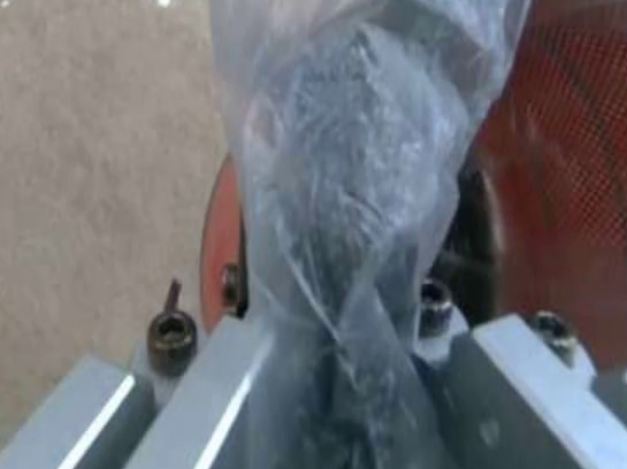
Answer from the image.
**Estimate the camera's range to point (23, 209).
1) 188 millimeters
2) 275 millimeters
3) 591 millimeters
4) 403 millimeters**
4) 403 millimeters

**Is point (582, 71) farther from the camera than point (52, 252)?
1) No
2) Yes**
1) No

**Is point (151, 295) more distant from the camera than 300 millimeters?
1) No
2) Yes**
2) Yes

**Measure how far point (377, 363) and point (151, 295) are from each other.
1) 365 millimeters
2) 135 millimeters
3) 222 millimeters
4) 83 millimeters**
1) 365 millimeters

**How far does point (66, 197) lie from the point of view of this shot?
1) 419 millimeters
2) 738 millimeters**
1) 419 millimeters

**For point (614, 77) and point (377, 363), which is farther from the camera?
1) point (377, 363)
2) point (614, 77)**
2) point (614, 77)

